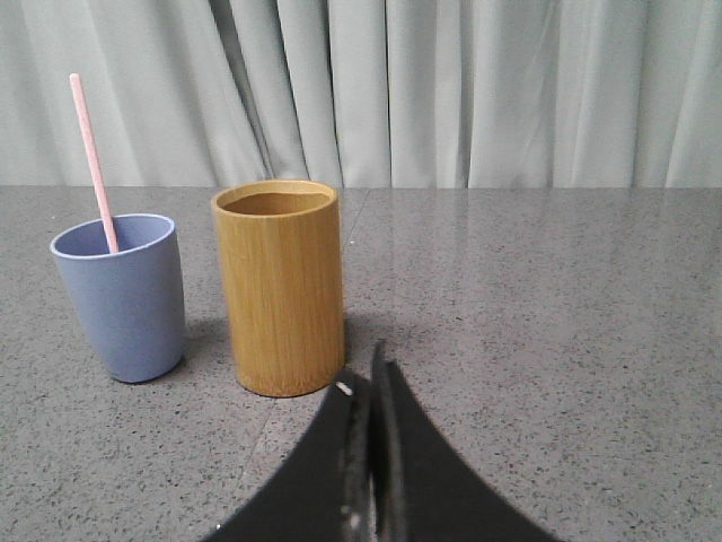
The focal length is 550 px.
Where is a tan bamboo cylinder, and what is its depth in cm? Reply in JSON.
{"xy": [276, 226], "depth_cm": 32.7}
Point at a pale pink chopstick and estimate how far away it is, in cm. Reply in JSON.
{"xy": [79, 96], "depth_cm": 39.0}
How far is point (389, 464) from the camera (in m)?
0.079
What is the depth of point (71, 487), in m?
0.314
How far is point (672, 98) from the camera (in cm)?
70.5
